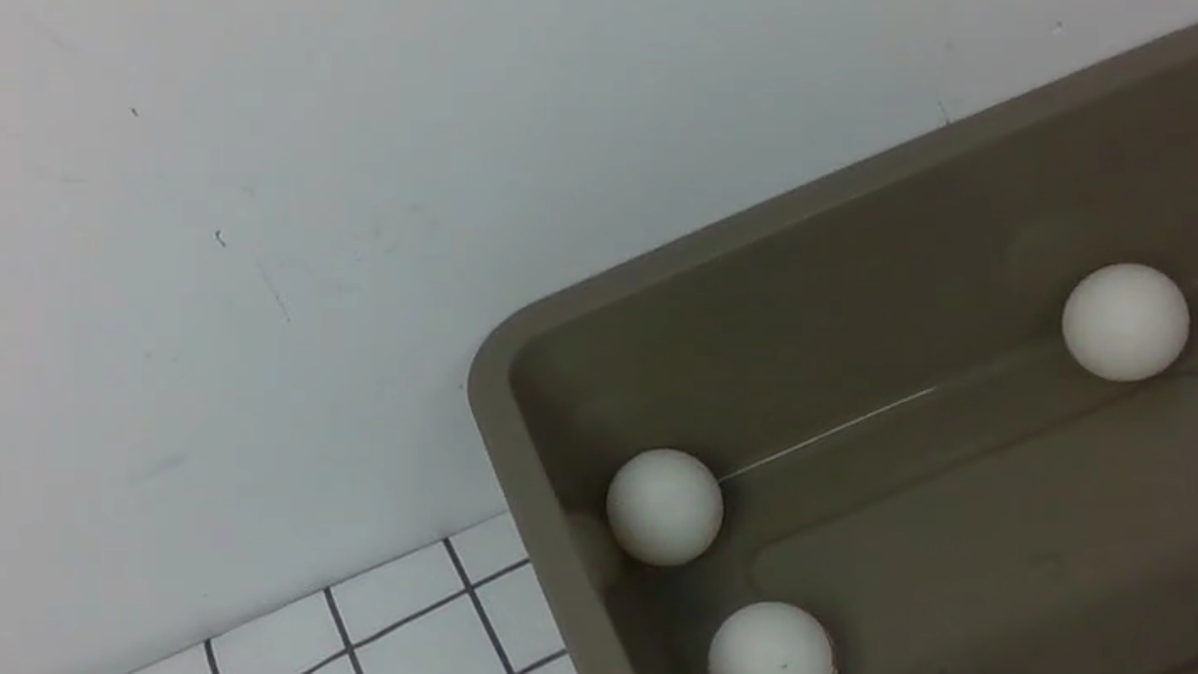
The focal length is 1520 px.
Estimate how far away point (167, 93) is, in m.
0.397
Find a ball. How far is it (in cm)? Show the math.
Pixel: (1123, 320)
Opposite edges: (1109, 266), (1141, 378)
Size in pixels = √((1141 − 1109)² + (378 − 266)²) = 116 px
True size ≈ 3.9 cm
Distance = focal length × true size ÷ size in pixels = 1520 × 3.9 ÷ 116 = 51.1 cm
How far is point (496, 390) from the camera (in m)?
0.463
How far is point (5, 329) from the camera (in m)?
0.432
